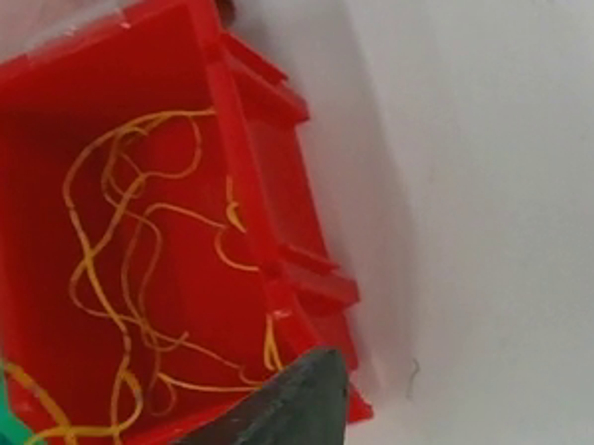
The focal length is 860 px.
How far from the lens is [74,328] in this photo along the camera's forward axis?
0.383 metres

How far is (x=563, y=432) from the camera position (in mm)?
329

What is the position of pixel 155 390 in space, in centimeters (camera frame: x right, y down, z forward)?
(-6.0, 7.5, 40.2)

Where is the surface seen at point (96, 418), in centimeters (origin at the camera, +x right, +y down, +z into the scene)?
(-7.8, 8.0, 37.1)

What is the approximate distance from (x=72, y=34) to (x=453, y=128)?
0.519ft

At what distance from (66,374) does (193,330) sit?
0.203ft

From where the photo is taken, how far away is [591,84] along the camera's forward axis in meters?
0.350

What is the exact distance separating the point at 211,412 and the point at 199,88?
148 millimetres

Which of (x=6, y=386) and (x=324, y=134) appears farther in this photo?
(x=324, y=134)

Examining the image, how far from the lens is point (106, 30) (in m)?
0.367

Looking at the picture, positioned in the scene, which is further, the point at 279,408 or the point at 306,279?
the point at 306,279

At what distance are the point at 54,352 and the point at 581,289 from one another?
212 mm

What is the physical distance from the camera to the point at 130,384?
1.283 feet

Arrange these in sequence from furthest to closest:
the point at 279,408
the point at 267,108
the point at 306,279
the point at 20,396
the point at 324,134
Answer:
the point at 324,134, the point at 267,108, the point at 20,396, the point at 306,279, the point at 279,408

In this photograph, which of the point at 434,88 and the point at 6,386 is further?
the point at 434,88

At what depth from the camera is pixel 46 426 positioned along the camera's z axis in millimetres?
353

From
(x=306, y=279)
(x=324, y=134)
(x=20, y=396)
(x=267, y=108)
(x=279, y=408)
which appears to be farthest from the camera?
(x=324, y=134)

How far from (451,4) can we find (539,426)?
191 millimetres

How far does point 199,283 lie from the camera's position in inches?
16.26

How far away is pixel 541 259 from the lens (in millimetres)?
346

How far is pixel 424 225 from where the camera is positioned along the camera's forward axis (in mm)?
373

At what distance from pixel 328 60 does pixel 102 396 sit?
17.8cm

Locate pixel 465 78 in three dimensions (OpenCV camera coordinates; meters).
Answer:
(0.075, -0.064, 0.378)
